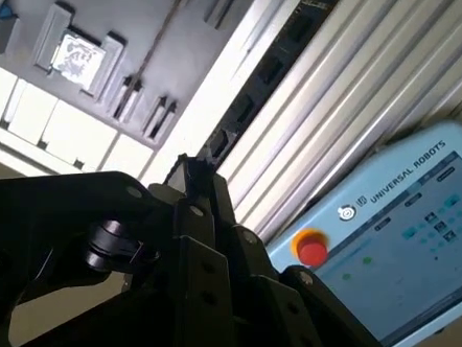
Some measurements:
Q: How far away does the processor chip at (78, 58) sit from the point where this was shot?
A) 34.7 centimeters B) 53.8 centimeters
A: A
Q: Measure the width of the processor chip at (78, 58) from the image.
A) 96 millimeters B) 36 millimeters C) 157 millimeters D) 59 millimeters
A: B
